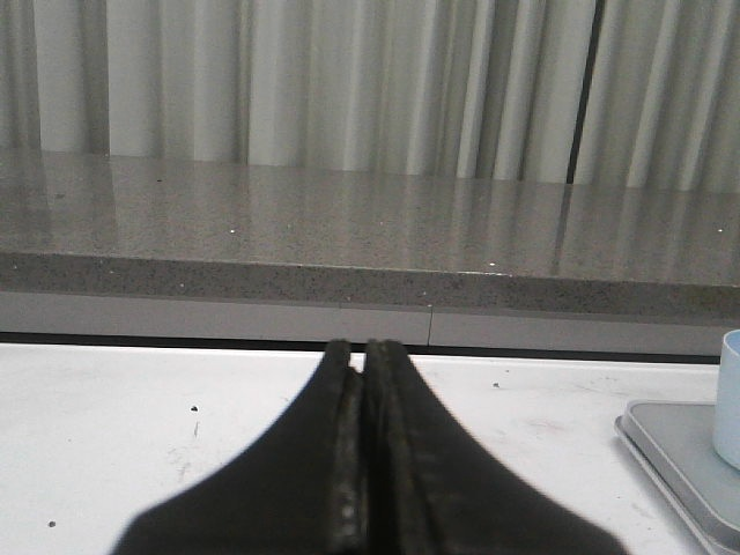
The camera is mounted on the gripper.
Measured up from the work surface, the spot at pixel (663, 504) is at 0.0 inches.
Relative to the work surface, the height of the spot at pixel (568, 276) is 3.7 inches.
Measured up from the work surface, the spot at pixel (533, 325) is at 1.5 inches.
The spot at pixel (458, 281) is 3.4 inches above the work surface.
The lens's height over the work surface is 10.9 inches.
